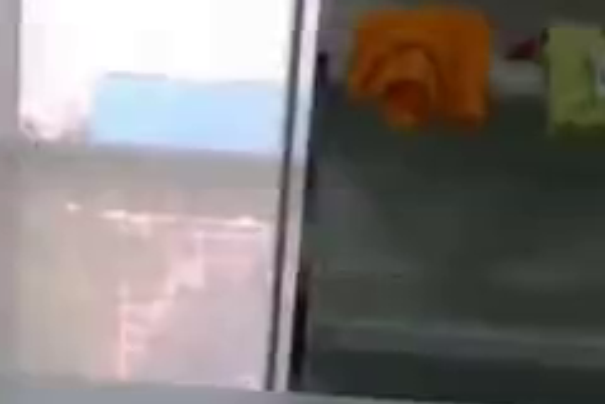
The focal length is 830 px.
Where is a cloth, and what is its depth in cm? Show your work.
Pixel: (422, 49)
Edges: (351, 68), (490, 68)
Apparent size = 490 - 351 = 139 px
Physical size ≈ 18.2 cm
Distance from the camera = focal length × physical size / apparent size = 830 × 18.2 / 139 = 108.7 cm
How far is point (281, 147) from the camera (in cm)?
168.8
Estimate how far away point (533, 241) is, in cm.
150.2
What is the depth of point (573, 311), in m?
1.33
